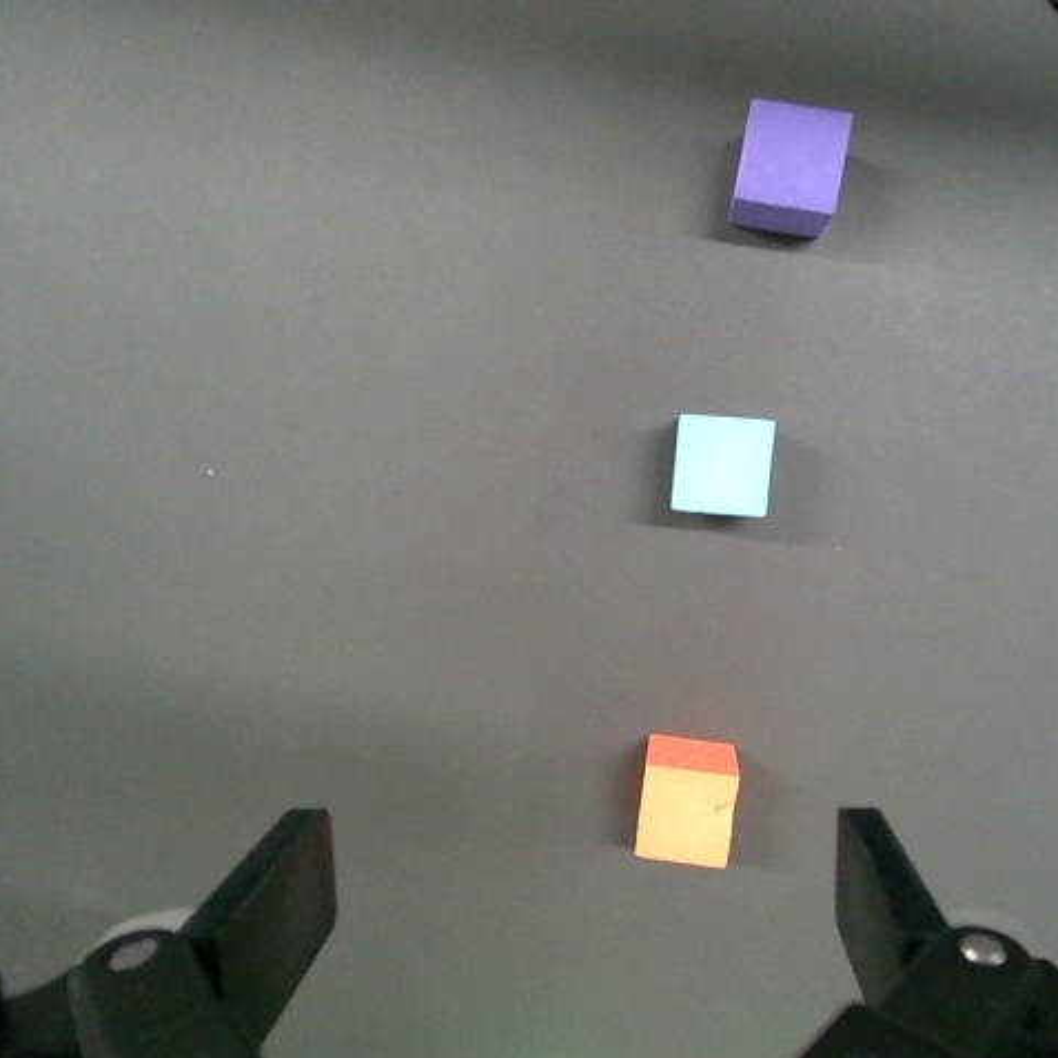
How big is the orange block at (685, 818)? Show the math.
Real span ≈ 7.8 cm
Endpoints: (680, 860), (696, 742)
Span in the image = √((696 − 680)² + (860 − 742)²) = 119 px
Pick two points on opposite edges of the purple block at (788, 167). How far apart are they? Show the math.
Real span ≈ 6.1 cm
Endpoints: (742, 159), (842, 178)
Span in the image = √((842 − 742)² + (178 − 159)²) = 102 px
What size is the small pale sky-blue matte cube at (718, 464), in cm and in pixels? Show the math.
Real span ≈ 5.9 cm
Endpoints: (674, 461), (771, 469)
Span in the image = √((771 − 674)² + (469 − 461)²) = 97 px
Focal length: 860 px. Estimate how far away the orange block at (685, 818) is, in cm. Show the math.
Distance = focal length × real span ÷ span in the image = 860 × 7.8 ÷ 119 = 56.4 cm
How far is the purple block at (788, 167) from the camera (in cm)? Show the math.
Distance = focal length × real span ÷ span in the image = 860 × 6.1 ÷ 102 = 51.4 cm
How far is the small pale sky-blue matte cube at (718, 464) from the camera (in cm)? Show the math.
Distance = focal length × real span ÷ span in the image = 860 × 5.9 ÷ 97 = 52.3 cm
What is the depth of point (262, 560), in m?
0.614
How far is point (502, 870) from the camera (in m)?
0.621
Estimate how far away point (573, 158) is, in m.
0.578
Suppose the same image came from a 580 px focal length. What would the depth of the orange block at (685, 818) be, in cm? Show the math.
Distance = focal length × real span ÷ span in the image = 580 × 7.8 ÷ 119 = 38.0 cm
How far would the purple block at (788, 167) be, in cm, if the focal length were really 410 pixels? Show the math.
Distance = focal length × real span ÷ span in the image = 410 × 6.1 ÷ 102 = 24.5 cm
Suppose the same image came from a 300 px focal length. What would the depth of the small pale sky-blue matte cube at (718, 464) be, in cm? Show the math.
Distance = focal length × real span ÷ span in the image = 300 × 5.9 ÷ 97 = 18.2 cm
